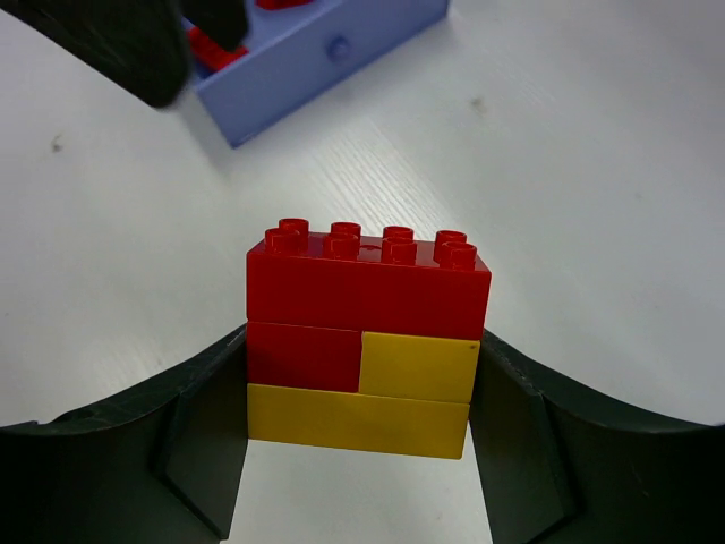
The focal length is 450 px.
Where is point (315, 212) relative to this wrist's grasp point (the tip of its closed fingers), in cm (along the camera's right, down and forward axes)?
(-3.3, -6.5, 19.5)

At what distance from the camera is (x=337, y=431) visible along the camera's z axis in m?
0.127

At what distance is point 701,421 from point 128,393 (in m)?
0.340

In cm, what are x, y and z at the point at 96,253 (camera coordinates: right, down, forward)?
(-20.5, -1.3, 34.7)

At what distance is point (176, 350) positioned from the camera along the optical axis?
1.052ft

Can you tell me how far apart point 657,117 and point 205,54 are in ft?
1.165

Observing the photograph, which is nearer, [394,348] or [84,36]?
[84,36]

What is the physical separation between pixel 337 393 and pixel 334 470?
19.4 cm

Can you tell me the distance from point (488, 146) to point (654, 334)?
0.588 feet

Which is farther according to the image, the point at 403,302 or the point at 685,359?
the point at 685,359

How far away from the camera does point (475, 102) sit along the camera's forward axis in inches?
14.23

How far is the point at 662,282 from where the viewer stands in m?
0.312

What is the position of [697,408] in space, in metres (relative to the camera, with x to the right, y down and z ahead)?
(0.221, 0.090, 0.288)

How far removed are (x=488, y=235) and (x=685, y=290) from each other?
0.141 m

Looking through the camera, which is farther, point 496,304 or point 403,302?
point 496,304

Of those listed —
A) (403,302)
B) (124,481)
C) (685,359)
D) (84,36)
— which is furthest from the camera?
(685,359)

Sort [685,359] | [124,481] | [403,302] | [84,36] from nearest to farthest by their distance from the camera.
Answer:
[124,481]
[84,36]
[403,302]
[685,359]

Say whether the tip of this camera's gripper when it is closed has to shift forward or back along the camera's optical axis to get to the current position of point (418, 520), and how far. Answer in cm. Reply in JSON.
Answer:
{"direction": "forward", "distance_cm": 13.1}

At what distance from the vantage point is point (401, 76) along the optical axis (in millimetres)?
373

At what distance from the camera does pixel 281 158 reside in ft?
1.178

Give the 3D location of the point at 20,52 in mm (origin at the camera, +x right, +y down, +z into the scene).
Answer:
(-312, -201, 408)

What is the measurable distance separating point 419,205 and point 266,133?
0.140 metres

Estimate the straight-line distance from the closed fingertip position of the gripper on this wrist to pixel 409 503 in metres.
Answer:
0.189

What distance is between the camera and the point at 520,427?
87 mm

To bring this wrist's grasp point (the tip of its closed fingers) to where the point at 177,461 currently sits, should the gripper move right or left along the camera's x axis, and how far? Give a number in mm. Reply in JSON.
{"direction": "left", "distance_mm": 34}

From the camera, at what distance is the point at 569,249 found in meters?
0.322

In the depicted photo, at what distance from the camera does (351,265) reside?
0.375 feet
